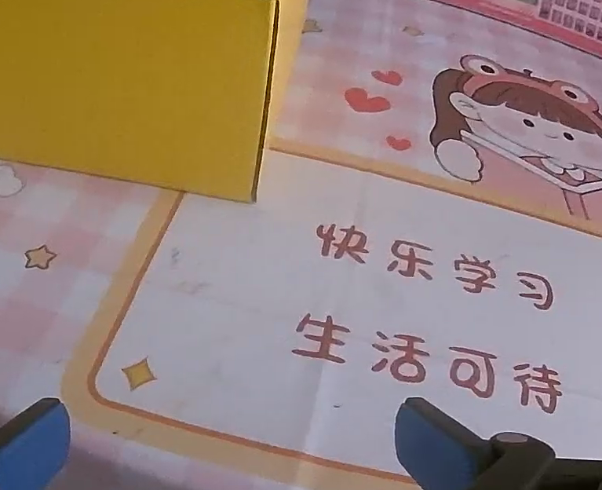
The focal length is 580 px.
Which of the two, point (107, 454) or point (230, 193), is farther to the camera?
point (230, 193)

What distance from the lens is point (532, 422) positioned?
25.0 cm

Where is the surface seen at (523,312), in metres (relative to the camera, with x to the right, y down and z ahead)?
(0.120, 0.035, 0.298)

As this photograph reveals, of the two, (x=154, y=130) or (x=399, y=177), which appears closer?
(x=154, y=130)

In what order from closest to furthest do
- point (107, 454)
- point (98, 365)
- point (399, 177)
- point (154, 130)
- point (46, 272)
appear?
point (107, 454), point (98, 365), point (46, 272), point (154, 130), point (399, 177)

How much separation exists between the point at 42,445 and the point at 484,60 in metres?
0.512

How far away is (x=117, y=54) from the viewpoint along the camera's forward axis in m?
0.259

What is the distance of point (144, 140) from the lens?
29.5 centimetres

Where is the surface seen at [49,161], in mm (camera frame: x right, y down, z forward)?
(-143, -49, 312)

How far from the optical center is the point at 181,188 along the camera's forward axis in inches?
12.42

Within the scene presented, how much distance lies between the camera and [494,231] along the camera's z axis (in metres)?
0.339

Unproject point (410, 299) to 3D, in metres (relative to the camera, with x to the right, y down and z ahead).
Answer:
(0.055, 0.027, 0.290)

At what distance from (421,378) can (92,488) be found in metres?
0.149

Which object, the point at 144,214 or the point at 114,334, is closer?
the point at 114,334

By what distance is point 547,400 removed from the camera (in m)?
0.260

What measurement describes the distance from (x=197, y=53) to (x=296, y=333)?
0.136 m

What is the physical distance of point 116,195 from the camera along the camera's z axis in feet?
1.014

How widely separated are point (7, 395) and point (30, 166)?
0.152 metres

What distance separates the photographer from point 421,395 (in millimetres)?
252

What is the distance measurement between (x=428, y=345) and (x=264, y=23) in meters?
0.165

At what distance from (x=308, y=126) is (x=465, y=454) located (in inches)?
12.06

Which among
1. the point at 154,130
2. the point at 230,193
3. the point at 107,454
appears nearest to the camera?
the point at 107,454

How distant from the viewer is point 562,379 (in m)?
0.270
